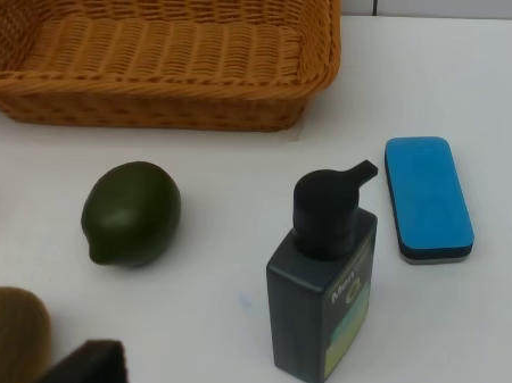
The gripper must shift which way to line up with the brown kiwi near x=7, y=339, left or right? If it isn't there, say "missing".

Left.

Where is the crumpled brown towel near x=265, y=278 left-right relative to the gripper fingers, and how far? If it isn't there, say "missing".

missing

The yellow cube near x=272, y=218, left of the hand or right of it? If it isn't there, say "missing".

missing

